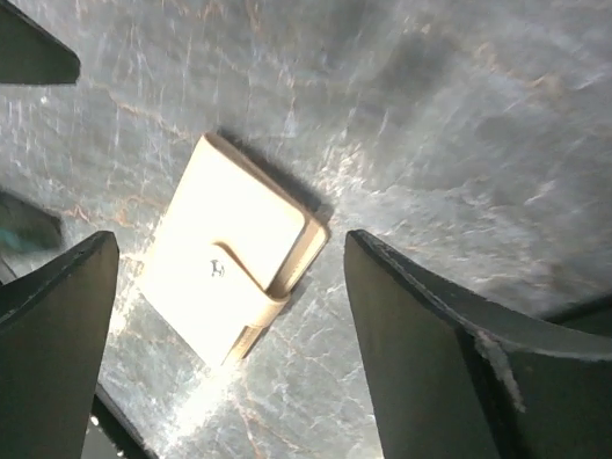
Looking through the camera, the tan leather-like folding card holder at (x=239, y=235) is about 24.2 centimetres away.
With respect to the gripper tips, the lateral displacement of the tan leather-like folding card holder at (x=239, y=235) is 0.3 centimetres to the right.
